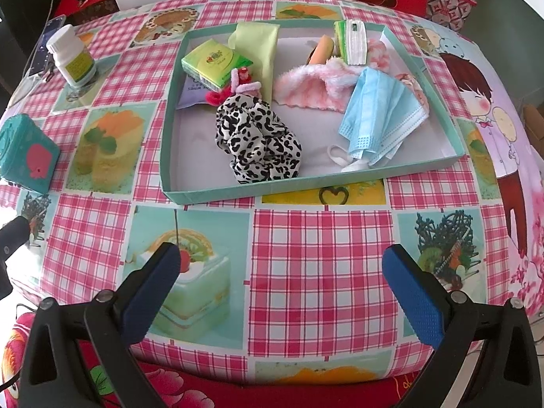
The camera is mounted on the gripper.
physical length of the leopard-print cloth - 8.1 cm.
